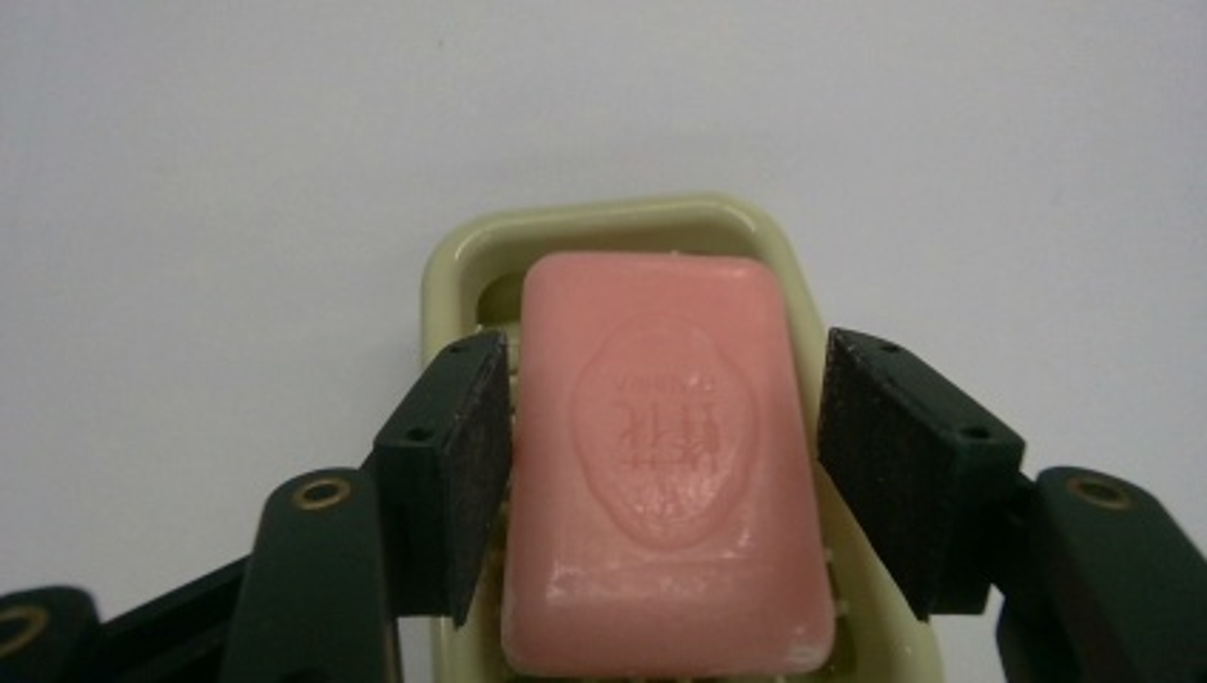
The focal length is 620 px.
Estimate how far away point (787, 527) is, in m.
0.085
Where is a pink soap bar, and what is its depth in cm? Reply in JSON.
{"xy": [667, 584], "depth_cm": 8.0}
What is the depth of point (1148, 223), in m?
0.191
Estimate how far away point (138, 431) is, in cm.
14.9
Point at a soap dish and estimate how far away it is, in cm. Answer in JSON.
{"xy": [690, 223], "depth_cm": 14.9}
